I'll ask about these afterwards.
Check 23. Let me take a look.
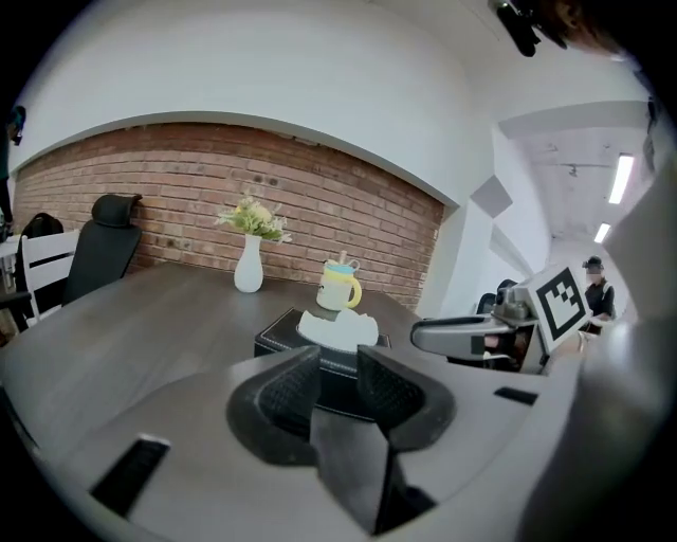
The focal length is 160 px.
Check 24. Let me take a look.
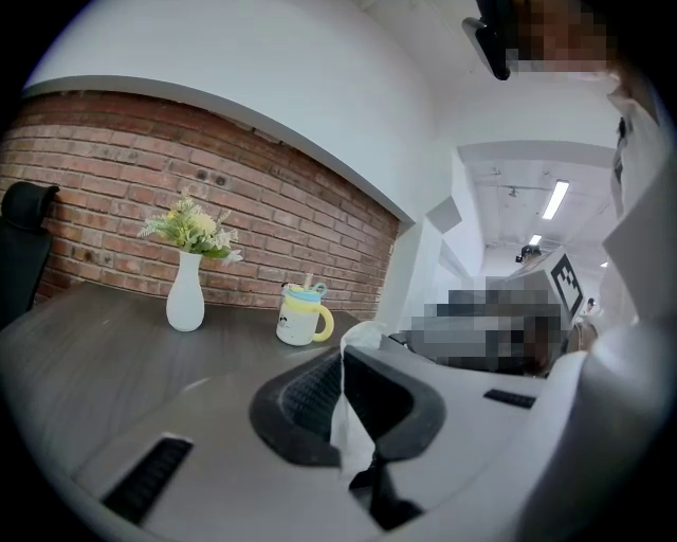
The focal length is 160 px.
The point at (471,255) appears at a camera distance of 2.644 m.
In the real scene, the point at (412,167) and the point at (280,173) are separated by 0.837 m, point to point.
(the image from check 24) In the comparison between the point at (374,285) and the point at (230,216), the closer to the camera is the point at (230,216).
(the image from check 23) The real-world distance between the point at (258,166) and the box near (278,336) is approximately 0.741 m.
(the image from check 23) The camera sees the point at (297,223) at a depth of 0.725 m.
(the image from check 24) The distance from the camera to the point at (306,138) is 0.473 m.
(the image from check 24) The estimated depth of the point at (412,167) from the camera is 0.891 m.
